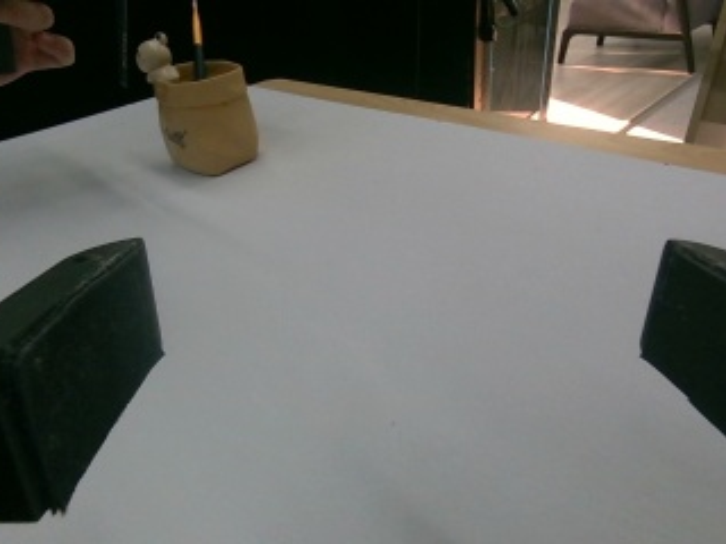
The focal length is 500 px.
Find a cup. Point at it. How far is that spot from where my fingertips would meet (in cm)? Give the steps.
Where the fingertips would meet: pixel (412, 300), depth ≈ 11.2 cm
Cup: pixel (209, 119), depth ≈ 38.4 cm
Ahead = object depth - fingertip depth = 38.4 - 11.2 = 27.2 cm
Right of the fingertips ≈ -13.6 cm
Down from the fingertips ≈ -12.6 cm
Straight-line distance = √(ahead² + right² + down²) = √(27.2² + (-13.6)² + (-12.6)²) = 32.9 cm
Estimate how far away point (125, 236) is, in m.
0.337
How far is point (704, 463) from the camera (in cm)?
15.9
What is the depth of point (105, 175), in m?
0.434
